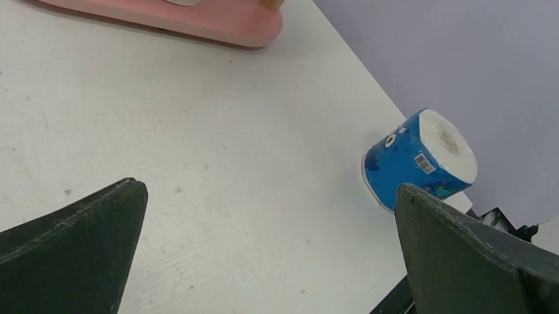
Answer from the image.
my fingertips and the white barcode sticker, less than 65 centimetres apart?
Yes
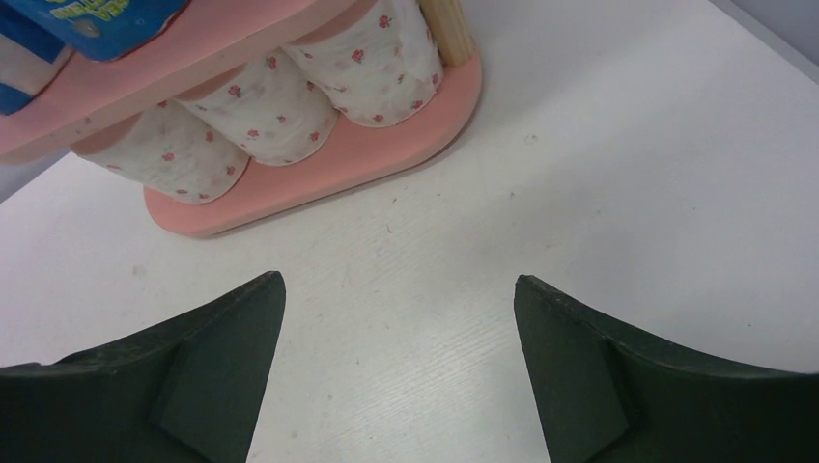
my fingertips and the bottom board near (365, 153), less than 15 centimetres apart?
No
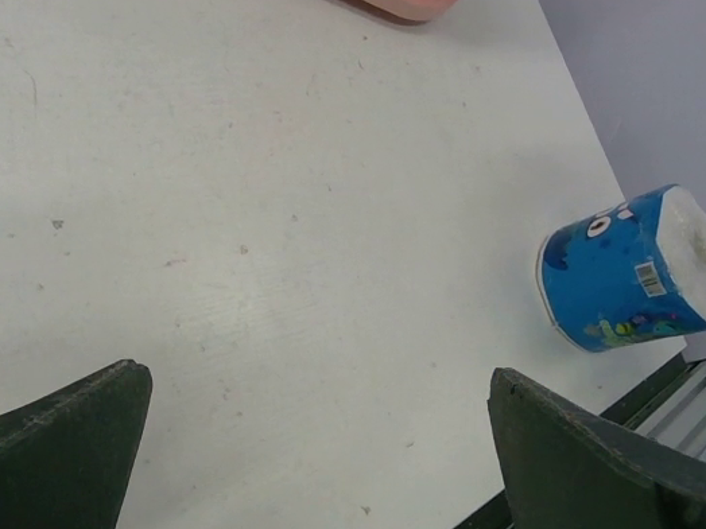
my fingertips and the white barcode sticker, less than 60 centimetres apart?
Yes
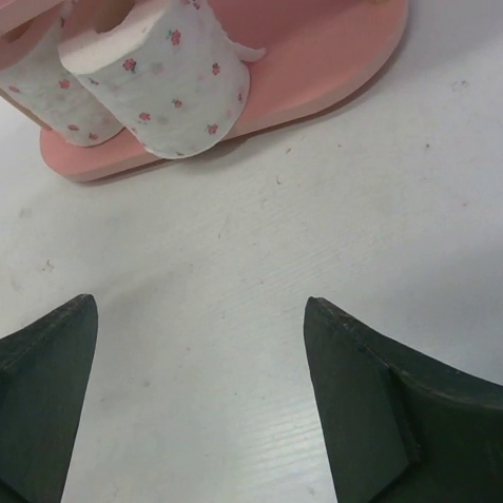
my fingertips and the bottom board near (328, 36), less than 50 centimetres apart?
Yes
